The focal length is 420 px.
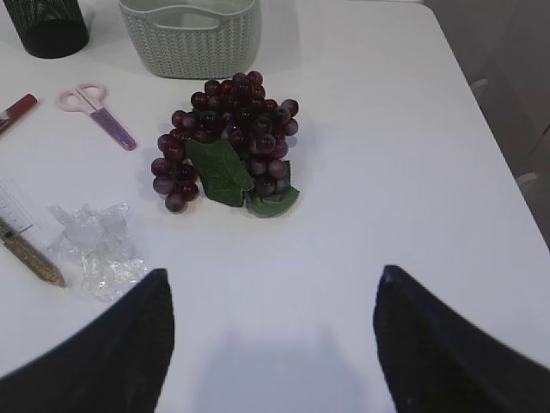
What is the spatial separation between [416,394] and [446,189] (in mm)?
375

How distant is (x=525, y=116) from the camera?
93.4 cm

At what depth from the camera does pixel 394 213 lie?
413 millimetres

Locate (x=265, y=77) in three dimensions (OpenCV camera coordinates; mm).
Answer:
(-14, -143, 532)

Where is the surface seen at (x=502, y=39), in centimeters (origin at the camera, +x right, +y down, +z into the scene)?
(53.5, -36.0, 101.0)

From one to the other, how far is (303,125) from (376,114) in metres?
0.09

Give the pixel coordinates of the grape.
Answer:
(228,138)

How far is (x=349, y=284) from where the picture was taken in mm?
364

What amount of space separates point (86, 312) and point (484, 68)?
111.6 centimetres

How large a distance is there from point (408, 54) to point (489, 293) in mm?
348

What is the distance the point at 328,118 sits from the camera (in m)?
0.49

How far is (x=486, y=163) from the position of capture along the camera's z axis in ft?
1.52

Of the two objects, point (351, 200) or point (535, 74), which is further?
point (535, 74)

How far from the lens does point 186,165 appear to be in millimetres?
413

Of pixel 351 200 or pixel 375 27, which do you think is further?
pixel 375 27

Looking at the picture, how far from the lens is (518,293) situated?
36.8cm

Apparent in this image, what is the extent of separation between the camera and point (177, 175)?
401mm

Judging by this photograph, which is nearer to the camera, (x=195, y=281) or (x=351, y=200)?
(x=195, y=281)
